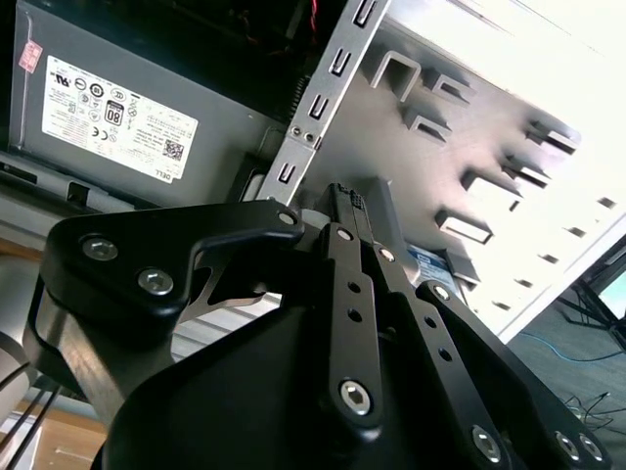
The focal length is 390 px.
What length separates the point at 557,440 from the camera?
0.251 ft

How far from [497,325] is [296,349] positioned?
481 mm

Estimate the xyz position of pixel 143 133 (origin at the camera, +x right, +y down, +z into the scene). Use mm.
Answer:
(-91, -53, 208)

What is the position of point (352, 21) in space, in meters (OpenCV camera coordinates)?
(0.017, -0.089, 0.162)

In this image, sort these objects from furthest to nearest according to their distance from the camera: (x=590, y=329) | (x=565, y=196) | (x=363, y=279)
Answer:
(x=590, y=329) > (x=565, y=196) > (x=363, y=279)

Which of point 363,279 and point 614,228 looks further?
point 614,228

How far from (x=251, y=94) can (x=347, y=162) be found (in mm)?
176

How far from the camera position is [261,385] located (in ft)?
0.22

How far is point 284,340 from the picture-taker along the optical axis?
0.262ft

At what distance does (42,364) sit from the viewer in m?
0.09

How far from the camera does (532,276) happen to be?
44.6cm

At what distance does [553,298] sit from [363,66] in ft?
1.17

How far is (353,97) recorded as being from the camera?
1.122ft

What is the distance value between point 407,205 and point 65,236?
13.87 inches

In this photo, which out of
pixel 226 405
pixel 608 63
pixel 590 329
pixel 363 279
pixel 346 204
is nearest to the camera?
pixel 226 405

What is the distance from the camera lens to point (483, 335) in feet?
0.34

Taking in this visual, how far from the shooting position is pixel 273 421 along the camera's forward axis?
2.45 inches

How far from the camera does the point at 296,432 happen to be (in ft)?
0.20

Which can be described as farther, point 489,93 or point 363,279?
point 489,93

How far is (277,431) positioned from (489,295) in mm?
459

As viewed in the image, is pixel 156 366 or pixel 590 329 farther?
pixel 590 329

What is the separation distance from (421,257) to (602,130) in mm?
201

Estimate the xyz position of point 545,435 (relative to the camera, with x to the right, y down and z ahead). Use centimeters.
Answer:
(4.7, 4.1, 7.7)
